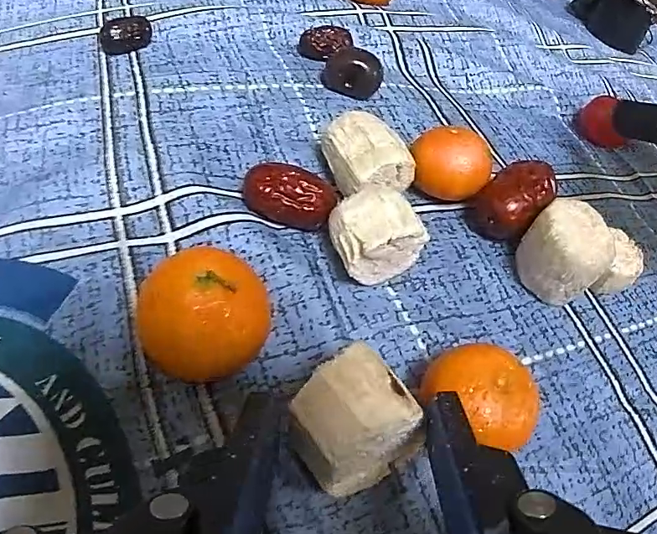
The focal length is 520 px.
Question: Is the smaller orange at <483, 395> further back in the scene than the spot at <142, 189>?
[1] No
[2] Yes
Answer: 1

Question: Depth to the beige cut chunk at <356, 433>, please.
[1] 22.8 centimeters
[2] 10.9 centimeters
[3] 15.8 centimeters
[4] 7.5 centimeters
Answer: 2

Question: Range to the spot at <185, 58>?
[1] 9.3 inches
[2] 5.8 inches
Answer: 1

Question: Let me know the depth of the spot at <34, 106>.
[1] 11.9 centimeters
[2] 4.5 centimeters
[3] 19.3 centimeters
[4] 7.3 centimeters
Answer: 3

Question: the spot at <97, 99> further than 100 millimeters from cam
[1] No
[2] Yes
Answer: 2

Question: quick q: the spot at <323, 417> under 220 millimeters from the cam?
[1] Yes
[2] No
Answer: 1

